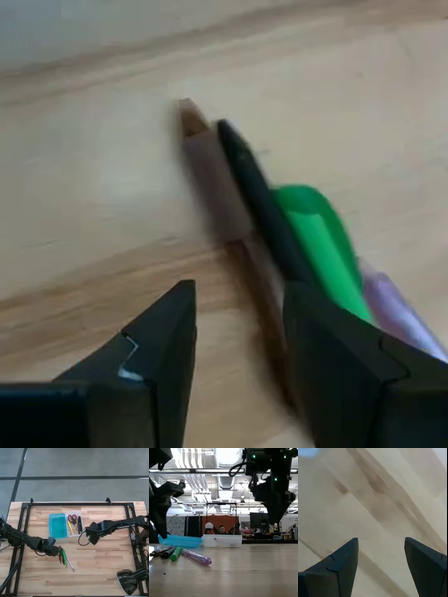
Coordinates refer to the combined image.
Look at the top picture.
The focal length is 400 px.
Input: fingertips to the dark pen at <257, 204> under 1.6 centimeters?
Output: No.
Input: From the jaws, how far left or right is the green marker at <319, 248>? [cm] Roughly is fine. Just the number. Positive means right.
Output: +3
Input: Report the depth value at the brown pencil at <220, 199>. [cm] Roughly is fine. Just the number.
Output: 14
